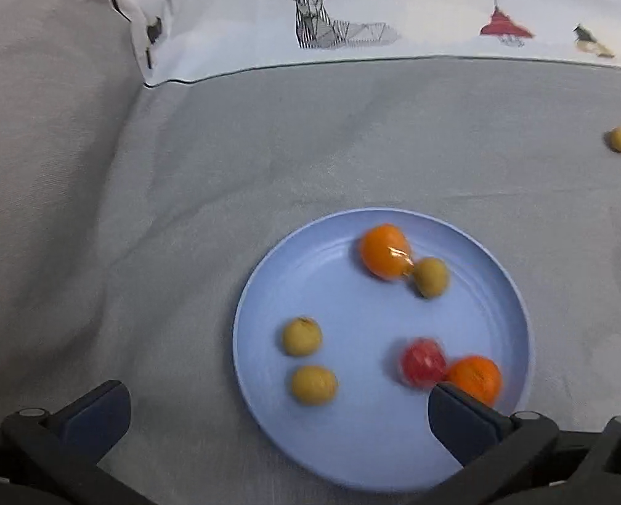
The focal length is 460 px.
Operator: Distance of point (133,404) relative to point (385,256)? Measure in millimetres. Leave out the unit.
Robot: 203
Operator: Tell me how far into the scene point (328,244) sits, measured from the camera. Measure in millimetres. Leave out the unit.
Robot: 340
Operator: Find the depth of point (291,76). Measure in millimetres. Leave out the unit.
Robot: 478
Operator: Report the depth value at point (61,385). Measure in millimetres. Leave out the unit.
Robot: 251
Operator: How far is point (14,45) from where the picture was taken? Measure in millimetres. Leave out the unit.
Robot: 276
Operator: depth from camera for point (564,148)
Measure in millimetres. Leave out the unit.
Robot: 409
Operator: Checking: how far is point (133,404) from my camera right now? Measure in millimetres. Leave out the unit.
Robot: 281
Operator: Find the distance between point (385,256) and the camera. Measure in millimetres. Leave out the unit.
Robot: 319
